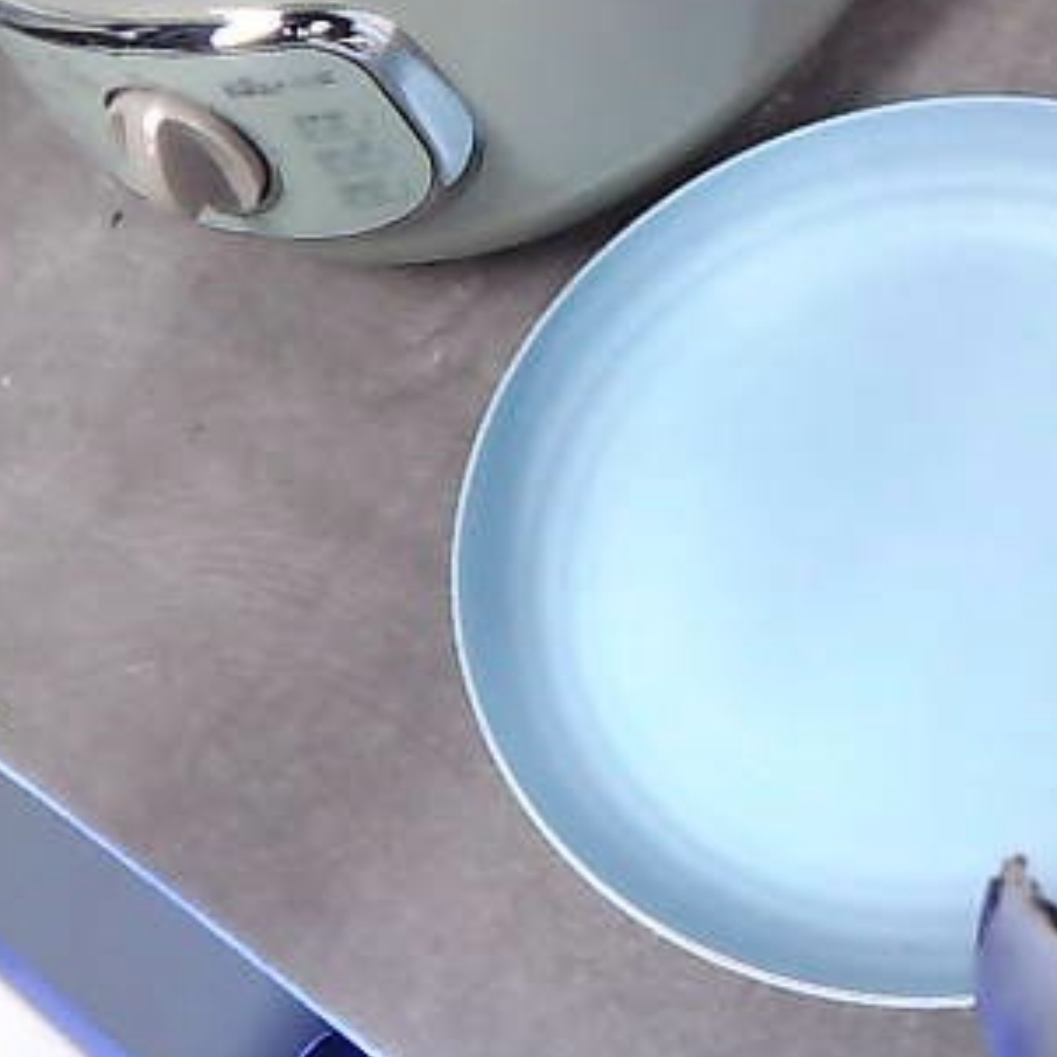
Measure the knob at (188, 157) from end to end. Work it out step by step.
Physical span ~ 4.0 cm
Endpoints: (110, 119), (270, 198)
Span in the image = sqrt((270 - 110)**2 + (198 - 119)**2) = 178 px
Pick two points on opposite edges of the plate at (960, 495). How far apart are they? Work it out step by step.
Physical span ~ 17.3 cm
Endpoints: (846, 116), (1036, 874)
Span in the image = sqrt((1036 - 846)**2 + (874 - 116)**2) = 781 px
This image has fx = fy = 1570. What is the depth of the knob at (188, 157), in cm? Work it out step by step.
Distance = focal length * physical span / span in the image = 1570 * 4.0 / 178 = 35.3 cm
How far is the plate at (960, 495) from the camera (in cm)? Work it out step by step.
Distance = focal length * physical span / span in the image = 1570 * 17.3 / 781 = 34.8 cm
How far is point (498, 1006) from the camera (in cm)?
35.5
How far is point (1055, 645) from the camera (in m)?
0.33
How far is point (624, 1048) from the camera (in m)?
0.34
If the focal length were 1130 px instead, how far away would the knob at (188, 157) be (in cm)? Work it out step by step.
Distance = focal length * physical span / span in the image = 1130 * 4.0 / 178 = 25.4 cm
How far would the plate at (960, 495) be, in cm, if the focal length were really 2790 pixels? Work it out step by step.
Distance = focal length * physical span / span in the image = 2790 * 17.3 / 781 = 61.8 cm
